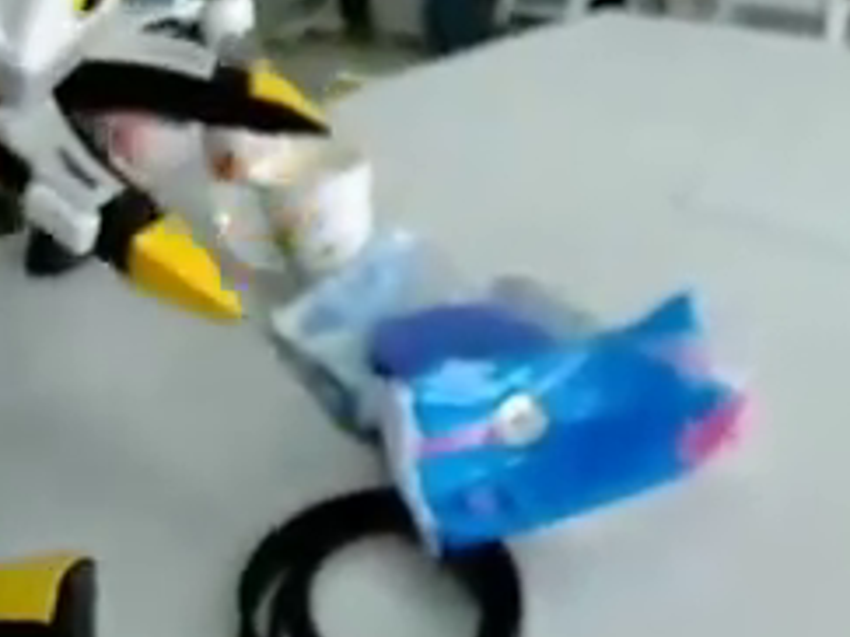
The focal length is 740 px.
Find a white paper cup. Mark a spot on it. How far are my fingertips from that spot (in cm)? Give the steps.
Where the fingertips would meet: pixel (539, 548), depth ≈ 12.8 cm
White paper cup: pixel (316, 190), depth ≈ 40.2 cm
Forward = object depth - fingertip depth = 40.2 - 12.8 = 27.4 cm
Right of the fingertips ≈ -10.0 cm
Down from the fingertips ≈ -8.6 cm
Total distance = √(forward² + right² + down²) = √(27.4² + (-10.0)² + (-8.6)²) = 30.4 cm
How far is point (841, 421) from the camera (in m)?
0.312
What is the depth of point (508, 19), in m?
3.269
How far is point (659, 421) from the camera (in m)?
0.271
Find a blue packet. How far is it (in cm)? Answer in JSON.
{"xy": [501, 446], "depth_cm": 26.8}
